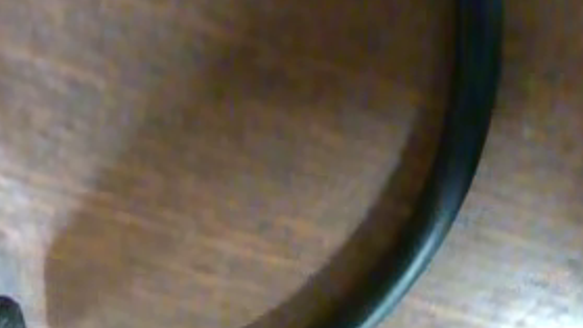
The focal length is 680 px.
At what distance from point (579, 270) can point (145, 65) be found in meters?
0.067

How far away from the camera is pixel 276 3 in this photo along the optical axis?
0.284 feet

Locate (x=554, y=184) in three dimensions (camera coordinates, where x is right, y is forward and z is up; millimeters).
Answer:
(36, 91, -3)

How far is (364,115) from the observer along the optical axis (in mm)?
91

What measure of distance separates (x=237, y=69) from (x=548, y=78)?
0.041 metres

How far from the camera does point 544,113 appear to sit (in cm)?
8.7

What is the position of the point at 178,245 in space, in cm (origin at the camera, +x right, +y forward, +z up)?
(-1.6, 10.3, -1.2)

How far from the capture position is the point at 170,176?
0.099 m

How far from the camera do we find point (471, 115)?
0.085m

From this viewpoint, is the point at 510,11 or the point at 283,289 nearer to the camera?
the point at 510,11

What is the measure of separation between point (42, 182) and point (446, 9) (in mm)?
62

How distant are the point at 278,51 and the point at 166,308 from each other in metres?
0.044

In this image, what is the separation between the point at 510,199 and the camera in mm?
93

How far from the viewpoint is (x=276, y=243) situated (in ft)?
0.330

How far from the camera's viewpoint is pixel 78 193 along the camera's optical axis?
4.01 inches

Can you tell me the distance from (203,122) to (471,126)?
1.42 inches

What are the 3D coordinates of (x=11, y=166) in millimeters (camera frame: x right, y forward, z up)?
(-39, 102, 0)

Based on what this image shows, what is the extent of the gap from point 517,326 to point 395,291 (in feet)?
0.066

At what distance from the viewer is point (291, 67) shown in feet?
0.294
